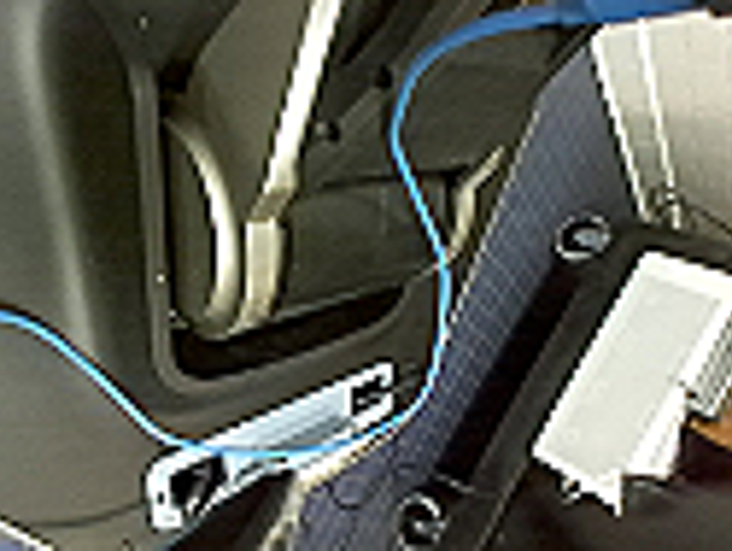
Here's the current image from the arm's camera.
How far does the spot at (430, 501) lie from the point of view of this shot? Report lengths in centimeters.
~130.0 cm

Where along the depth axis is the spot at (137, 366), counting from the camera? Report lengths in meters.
~0.295 m

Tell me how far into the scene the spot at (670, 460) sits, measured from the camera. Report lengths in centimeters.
~120.2 cm

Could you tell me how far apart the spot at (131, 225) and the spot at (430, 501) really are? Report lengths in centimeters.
~122.8 cm

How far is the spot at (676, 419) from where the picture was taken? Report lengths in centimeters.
~111.1 cm

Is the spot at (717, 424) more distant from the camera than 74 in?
no

